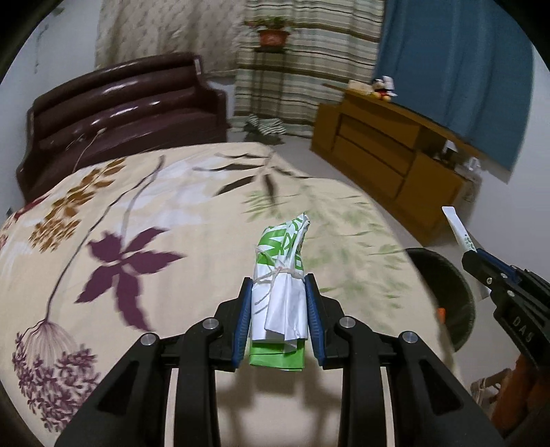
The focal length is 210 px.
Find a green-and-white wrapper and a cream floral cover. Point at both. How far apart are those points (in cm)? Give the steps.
Green-and-white wrapper: pixel (279, 309), depth ≈ 9.3 cm
Cream floral cover: pixel (142, 242), depth ≈ 19.4 cm
Gap in the image plane ≈ 15.0 cm
Depth gap = 19.4 - 9.3 = 10.1 cm
Total distance = √(gap in the image plane² + depth gap²) = √(15.0² + 10.1²) = 18.1 cm
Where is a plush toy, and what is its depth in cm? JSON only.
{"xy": [382, 87], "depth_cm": 114.2}
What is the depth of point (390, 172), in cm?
120.2
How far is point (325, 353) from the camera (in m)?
0.065
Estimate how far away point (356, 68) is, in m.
1.507
